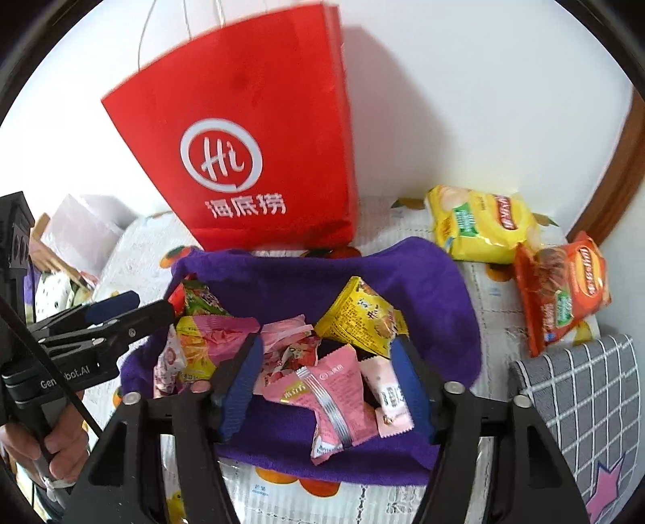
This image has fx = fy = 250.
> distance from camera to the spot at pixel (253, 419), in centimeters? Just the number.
20.6
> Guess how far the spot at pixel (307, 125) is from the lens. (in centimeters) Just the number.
16.6
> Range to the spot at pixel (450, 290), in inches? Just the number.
8.7
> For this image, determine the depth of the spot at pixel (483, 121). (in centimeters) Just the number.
22.5
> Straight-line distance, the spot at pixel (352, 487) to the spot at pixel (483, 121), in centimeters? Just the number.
43.0
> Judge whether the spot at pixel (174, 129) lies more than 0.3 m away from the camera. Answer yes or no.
no
